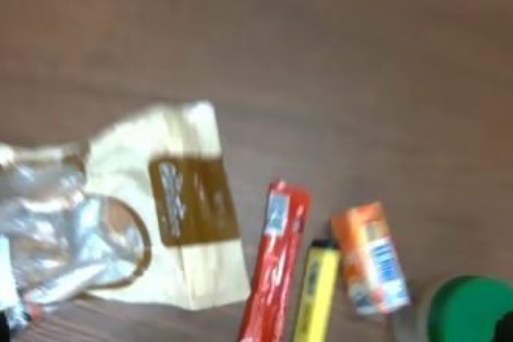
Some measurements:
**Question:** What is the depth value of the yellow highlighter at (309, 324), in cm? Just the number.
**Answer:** 36.0

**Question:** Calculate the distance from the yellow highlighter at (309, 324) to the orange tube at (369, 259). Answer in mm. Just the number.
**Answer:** 65

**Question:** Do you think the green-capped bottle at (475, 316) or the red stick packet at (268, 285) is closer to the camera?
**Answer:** green-capped bottle

